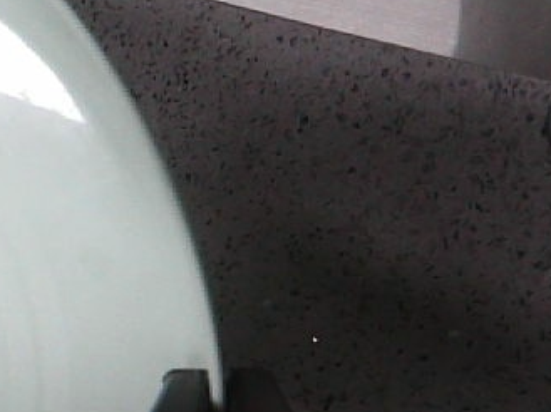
I'm trying to figure out if the surface at (114, 263) or the surface at (298, 401) is closer to the camera. Which? The surface at (114, 263).
I'm trying to figure out if the surface at (102, 332) or the surface at (401, 213) is closer to the camera. Which? The surface at (102, 332).
I'm trying to figure out if the surface at (253, 240) or the surface at (148, 211) is closer to the camera. Which? The surface at (148, 211).
Depth reading at the surface at (357, 273)? No need to be exact. Spell it out. Twenty-five centimetres.
What's the spatial distance between the surface at (253, 240) and the surface at (102, 332)? No need to be exact. Spell it out. Thirteen centimetres.
What distance is there between the surface at (298, 401) and the surface at (357, 273)? No need to be exact. Spell it out. Four centimetres.
Kindly provide the distance between the surface at (148, 211) and the surface at (401, 213). No need to be exact. Spell it out. Twelve centimetres.
